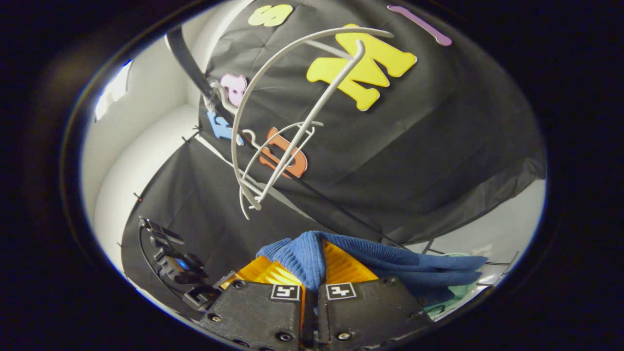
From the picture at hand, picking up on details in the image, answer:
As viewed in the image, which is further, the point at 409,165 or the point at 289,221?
the point at 289,221

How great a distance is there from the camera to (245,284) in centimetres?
6.3

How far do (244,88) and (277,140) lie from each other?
0.355m

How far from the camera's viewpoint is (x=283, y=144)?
736 millimetres

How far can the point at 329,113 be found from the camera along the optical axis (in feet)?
1.852

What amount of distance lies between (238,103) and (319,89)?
446 millimetres

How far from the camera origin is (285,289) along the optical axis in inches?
2.52

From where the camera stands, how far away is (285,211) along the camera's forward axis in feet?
2.717

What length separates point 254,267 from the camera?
9.6 centimetres

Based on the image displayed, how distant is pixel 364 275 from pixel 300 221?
778mm

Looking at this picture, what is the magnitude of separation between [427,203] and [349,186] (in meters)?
0.456

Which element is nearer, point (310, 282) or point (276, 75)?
point (310, 282)

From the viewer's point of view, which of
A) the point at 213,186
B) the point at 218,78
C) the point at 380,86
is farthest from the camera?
the point at 213,186

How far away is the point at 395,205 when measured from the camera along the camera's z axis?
2.486 ft

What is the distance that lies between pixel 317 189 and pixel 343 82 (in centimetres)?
62.8

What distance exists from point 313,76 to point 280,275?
62.7cm

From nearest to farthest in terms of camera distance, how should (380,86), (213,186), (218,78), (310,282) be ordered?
1. (310,282)
2. (380,86)
3. (218,78)
4. (213,186)

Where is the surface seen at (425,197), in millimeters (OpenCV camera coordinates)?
(578, 104, 650)

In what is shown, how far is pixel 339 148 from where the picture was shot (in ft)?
2.156

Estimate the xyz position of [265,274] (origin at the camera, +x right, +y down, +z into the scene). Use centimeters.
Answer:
(-3.3, 7.6, 8.9)

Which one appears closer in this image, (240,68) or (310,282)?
(310,282)

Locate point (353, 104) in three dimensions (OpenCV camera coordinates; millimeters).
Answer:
(150, -312, 503)

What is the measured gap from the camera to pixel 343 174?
74.0cm
